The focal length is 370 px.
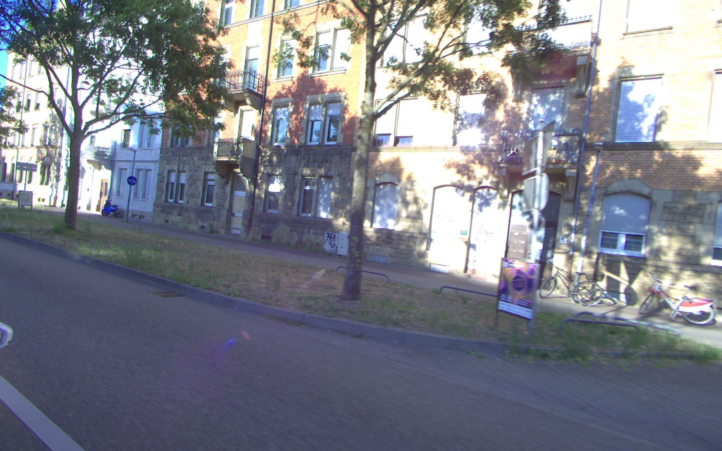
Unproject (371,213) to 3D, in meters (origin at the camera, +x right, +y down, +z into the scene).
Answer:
(0.48, -0.49, 16.77)

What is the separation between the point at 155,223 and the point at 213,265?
1819 centimetres

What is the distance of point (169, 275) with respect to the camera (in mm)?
7912

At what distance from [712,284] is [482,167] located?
25.1 ft

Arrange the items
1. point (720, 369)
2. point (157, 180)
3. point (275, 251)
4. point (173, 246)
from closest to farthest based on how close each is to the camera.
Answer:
point (720, 369)
point (173, 246)
point (275, 251)
point (157, 180)

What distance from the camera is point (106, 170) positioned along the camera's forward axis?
93.0ft

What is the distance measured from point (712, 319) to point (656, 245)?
2797 millimetres

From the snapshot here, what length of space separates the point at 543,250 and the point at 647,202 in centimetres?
333

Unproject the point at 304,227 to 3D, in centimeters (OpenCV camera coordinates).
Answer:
(-279, 10, 1853)

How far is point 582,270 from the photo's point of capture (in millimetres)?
12369

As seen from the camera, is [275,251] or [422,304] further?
[275,251]

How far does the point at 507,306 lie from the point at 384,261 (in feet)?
33.2

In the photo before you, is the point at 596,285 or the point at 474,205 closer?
the point at 596,285

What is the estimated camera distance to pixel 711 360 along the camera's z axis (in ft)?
20.5

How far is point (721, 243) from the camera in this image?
10880 mm

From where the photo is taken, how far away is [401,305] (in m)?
7.34

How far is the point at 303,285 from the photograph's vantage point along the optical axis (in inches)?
338

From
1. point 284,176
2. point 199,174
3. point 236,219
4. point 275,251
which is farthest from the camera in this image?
point 199,174

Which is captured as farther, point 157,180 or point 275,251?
point 157,180

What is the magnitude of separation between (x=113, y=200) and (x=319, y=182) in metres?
19.3

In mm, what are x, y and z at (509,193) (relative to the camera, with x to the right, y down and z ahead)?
(5494, -1154, 13789)

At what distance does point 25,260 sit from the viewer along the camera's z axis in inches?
330

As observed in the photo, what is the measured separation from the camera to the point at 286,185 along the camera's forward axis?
63.8 ft
